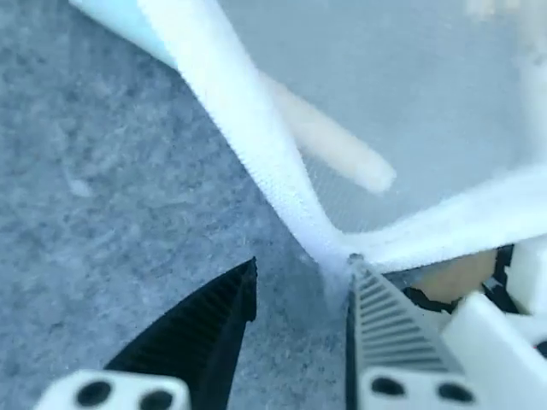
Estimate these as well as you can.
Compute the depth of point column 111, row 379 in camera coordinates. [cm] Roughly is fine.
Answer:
Roughly 7 cm from the viewpoint.
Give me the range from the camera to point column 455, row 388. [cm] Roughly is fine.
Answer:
Roughly 7 cm from the viewpoint.
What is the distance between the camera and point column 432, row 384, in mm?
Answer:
It's 73 mm away.
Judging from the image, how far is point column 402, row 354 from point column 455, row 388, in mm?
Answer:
14 mm or so.
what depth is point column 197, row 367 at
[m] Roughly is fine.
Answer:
It's 0.09 m away.
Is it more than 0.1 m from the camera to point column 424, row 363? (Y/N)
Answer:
N
